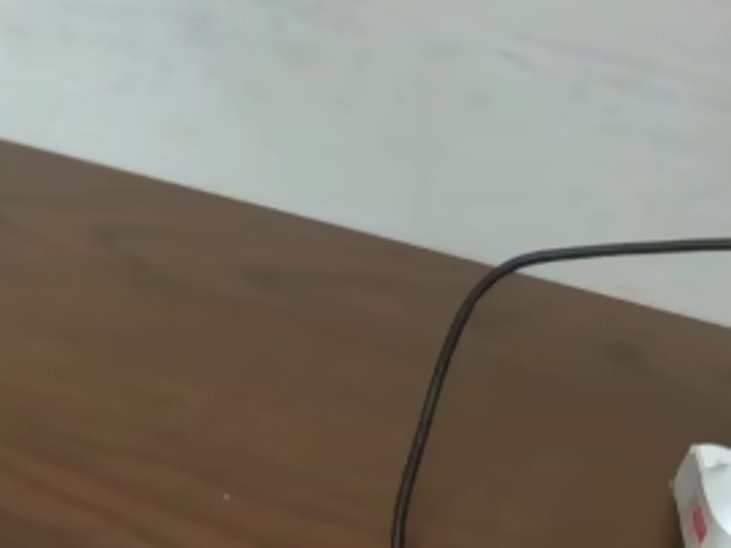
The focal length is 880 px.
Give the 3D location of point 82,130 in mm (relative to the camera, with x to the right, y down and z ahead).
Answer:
(-200, -100, 623)

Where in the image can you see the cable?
(411, 471)

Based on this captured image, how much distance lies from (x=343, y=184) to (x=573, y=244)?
15.7cm

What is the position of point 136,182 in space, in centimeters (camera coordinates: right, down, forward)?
(-16.1, -6.4, 61.9)

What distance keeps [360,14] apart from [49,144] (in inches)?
9.65

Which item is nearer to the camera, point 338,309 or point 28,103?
point 338,309

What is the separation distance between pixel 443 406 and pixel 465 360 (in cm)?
5.1

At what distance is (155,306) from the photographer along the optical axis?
47.5 centimetres

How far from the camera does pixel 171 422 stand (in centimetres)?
38.9

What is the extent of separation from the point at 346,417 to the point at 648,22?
0.294 metres

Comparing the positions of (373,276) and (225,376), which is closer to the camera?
(225,376)

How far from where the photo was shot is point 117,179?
0.618 m

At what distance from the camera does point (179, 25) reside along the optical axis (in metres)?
0.579

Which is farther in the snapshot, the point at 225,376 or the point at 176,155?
the point at 176,155

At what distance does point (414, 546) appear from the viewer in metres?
0.348

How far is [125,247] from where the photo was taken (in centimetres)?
53.0

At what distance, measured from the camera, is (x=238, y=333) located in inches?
18.41

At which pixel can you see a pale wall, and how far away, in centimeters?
[581, 49], 53.4 centimeters

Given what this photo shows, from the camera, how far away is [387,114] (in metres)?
0.574
